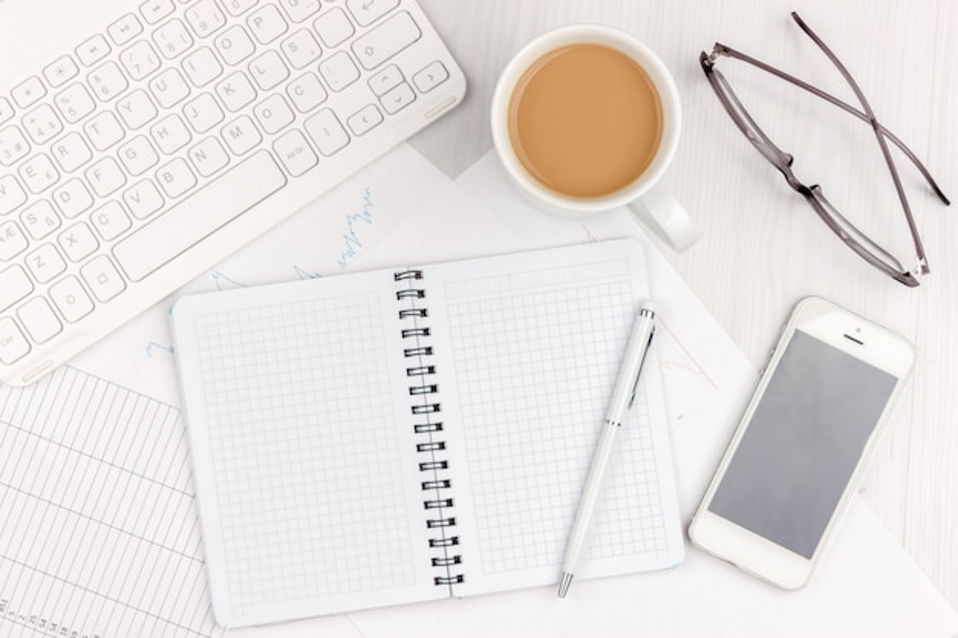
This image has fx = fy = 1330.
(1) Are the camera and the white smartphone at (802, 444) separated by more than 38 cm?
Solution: yes
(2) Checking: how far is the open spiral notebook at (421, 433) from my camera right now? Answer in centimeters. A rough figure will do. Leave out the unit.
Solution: 60
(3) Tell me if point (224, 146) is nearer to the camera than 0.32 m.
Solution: no
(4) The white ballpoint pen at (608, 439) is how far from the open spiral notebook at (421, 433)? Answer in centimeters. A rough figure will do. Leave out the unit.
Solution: 8
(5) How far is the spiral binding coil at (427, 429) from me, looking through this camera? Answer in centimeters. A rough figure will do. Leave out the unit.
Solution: 60
